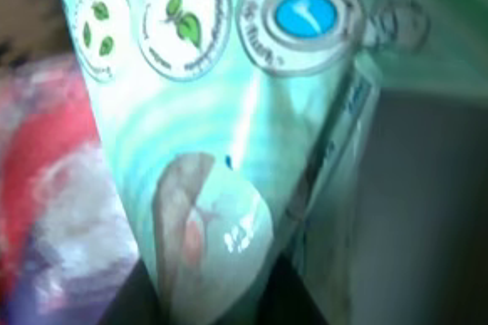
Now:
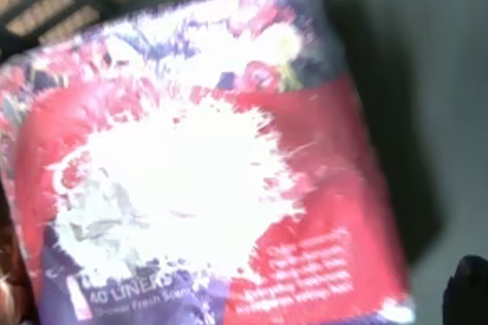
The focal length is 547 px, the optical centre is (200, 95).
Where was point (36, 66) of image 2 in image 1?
[34, 79]
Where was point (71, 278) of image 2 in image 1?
[50, 270]
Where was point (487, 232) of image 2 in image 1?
[381, 244]
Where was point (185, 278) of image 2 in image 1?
hidden
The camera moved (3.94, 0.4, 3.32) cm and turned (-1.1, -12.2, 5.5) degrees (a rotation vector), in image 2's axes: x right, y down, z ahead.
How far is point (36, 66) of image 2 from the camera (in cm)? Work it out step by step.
Same point in image 1: (34, 79)
Lens distortion: small
Corrected for the turn = (34, 79) rotated by (1.1, 12.2, -5.5) degrees = (154, 79)
Parallax in x = 154 - 36 = 118 px
Pixels from centre = 154 - 200 = -46 px
Depth = (focal length × move right - pixels from centre × move ahead) / parallax = (547 × 3.94 - (-46) × 3.32) / 118 = (2155.18 - (-152.72)) / 118 = 2307.9 / 118 = 19.6 cm
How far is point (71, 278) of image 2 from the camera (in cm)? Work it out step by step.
Same point in image 1: (50, 270)
Lens distortion: small
Corrected for the turn = (50, 270) rotated by (1.1, 12.2, -5.5) degrees = (186, 261)
Parallax in x = 186 - 71 = 115 px
Pixels from centre = 186 - 200 = -14 px
Depth = (focal length × move right - pixels from centre × move ahead) / parallax = (547 × 3.94 - (-14) × 3.32) / 115 = (2155.18 - (-46.48)) / 115 = 2201.66 / 115 = 19.1 cm
